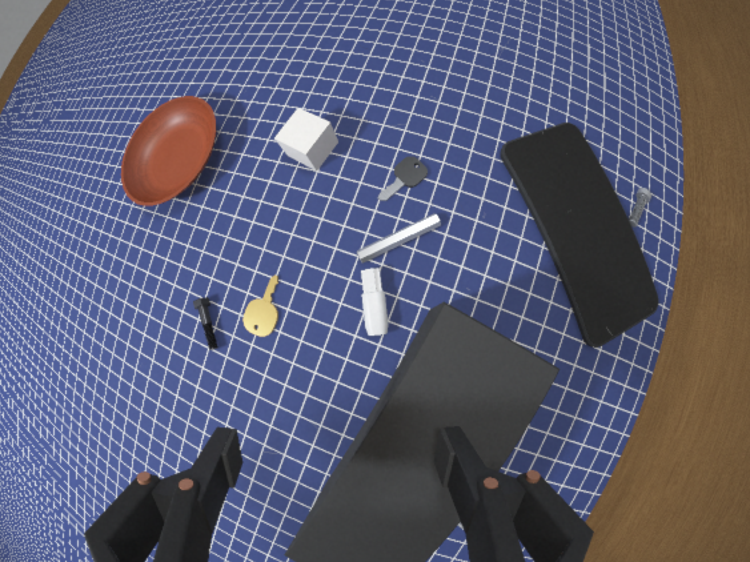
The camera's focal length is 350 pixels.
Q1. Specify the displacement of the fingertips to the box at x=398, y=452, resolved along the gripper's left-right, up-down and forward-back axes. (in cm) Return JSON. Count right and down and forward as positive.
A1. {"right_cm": 2.4, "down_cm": 0.7, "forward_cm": 0.5}

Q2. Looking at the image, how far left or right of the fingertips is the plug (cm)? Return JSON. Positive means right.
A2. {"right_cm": 2.2}

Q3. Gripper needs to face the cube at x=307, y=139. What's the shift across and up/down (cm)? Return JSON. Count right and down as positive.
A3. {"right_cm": -2.1, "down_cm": -13.4}

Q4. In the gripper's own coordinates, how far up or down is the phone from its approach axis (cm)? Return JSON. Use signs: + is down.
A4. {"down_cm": -8.1}

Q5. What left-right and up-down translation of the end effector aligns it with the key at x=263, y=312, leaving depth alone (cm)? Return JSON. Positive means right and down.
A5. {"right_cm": -5.3, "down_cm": -1.5}

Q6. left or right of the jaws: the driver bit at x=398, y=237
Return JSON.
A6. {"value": "right"}

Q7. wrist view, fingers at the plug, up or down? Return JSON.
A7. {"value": "up"}

